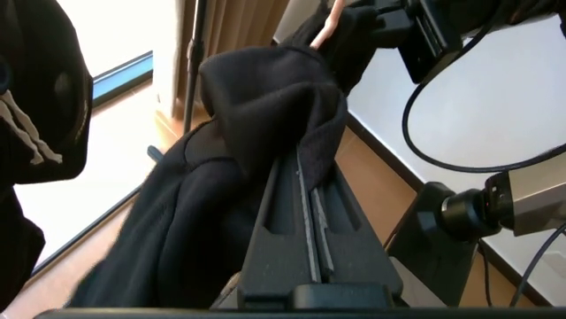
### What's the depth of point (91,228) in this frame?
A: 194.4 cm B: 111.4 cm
B: 111.4 cm

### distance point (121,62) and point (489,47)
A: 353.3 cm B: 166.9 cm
B: 166.9 cm

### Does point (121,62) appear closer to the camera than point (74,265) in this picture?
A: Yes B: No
B: No

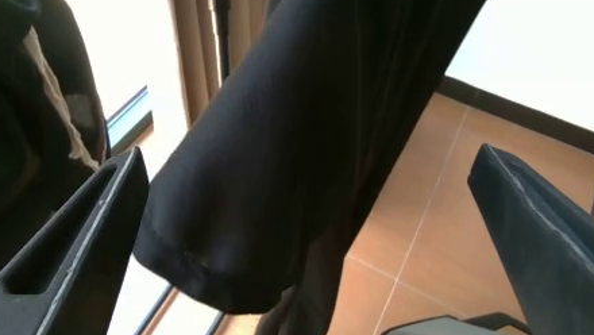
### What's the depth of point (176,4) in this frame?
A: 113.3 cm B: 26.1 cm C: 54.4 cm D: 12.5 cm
A: 113.3 cm

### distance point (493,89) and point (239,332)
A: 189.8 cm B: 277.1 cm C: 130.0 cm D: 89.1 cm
C: 130.0 cm

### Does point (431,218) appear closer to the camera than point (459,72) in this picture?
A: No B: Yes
B: Yes

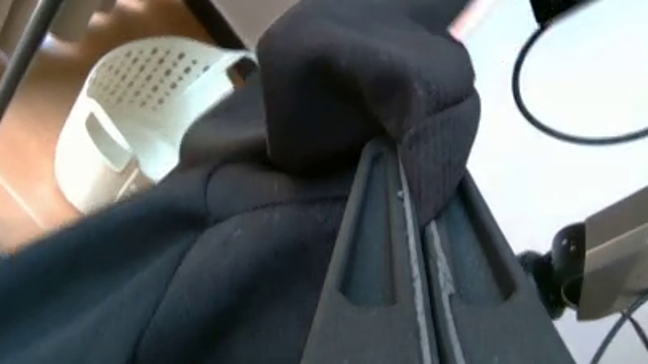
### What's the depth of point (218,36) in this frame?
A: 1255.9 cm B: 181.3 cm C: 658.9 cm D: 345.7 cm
B: 181.3 cm

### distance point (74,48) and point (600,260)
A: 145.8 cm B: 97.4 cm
A: 145.8 cm

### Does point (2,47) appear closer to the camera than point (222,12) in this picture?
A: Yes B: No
A: Yes

